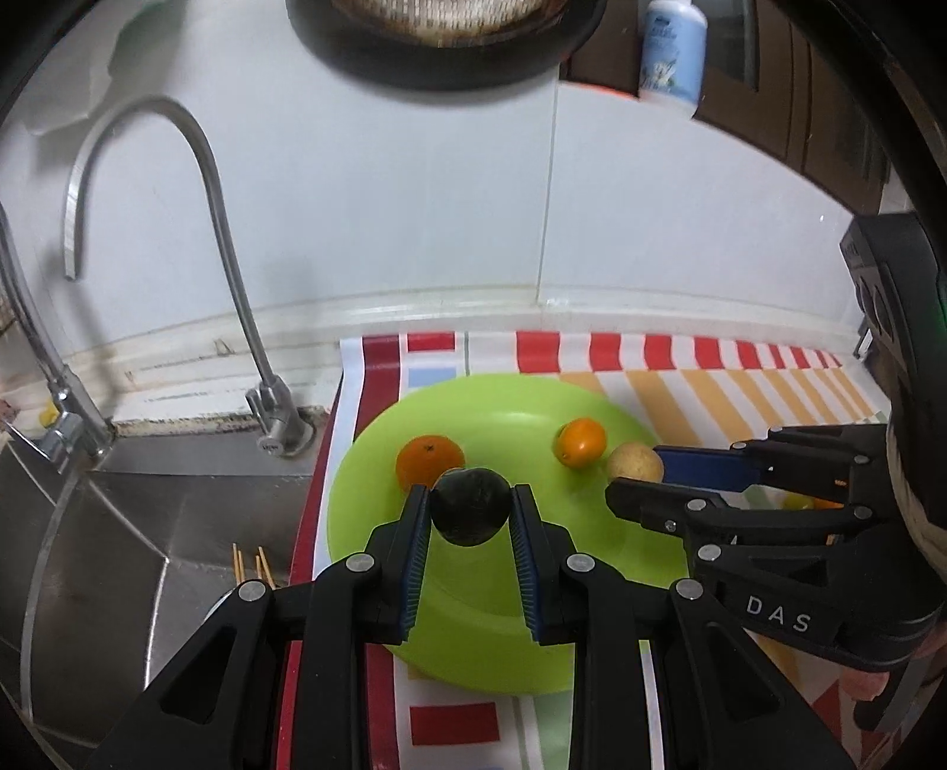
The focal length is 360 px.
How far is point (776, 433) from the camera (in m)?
0.121
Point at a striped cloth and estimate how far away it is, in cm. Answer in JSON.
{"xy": [698, 391], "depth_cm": 30.8}
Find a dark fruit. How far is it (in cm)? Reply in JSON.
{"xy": [472, 501], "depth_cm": 10.8}
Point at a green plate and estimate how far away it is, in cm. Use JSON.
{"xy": [472, 640], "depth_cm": 14.8}
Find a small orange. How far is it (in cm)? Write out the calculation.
Location: (422, 458)
Endpoints: (397, 478), (454, 442)
Apparent span = sqrt((454 - 397)^2 + (478 - 442)^2) = 67 px
Real span ≈ 3.9 cm
Distance from the camera = focal length * real span / apparent span = 360 * 3.9 / 67 = 21.0 cm
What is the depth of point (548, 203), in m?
0.263
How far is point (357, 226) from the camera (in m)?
0.258
